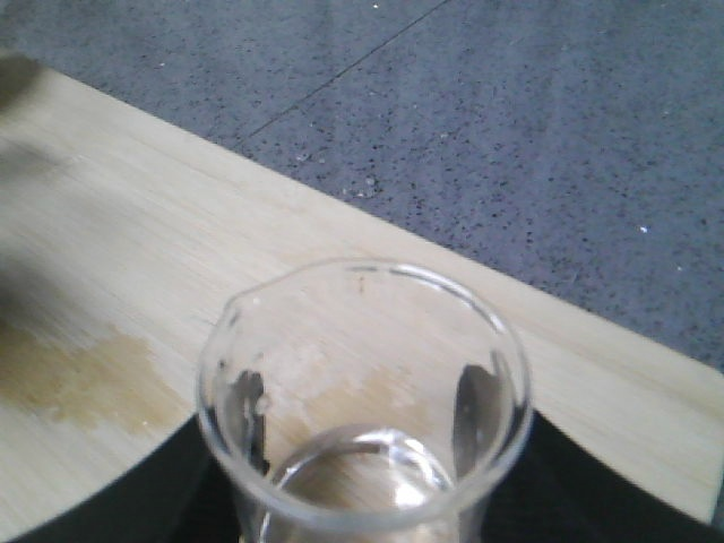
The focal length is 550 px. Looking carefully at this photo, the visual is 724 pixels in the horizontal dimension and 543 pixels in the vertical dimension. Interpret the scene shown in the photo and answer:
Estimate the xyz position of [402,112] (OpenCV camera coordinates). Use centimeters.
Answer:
(1.8, -7.5, 28.1)

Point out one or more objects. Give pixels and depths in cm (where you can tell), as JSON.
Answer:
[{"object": "stain", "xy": [79, 380], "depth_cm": 15.5}, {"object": "beaker", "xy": [363, 339]}]

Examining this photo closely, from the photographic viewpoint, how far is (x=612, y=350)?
156 millimetres

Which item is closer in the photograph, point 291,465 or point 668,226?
point 291,465

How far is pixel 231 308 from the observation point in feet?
0.537

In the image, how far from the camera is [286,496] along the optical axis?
0.233ft

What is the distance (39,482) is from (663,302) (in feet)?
0.633

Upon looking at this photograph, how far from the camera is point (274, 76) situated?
0.310 m

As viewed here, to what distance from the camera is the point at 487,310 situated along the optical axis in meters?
0.152

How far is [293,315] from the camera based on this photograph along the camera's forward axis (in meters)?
0.105

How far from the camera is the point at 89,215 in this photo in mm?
203

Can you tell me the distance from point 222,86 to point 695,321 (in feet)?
0.819

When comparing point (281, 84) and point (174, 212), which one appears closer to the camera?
point (174, 212)

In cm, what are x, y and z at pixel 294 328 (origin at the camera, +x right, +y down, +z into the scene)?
(-1.4, 1.3, 10.7)

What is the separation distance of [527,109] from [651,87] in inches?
2.72

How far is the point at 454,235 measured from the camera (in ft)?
0.710

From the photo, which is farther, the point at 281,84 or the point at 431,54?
the point at 431,54

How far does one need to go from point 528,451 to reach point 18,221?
197 millimetres
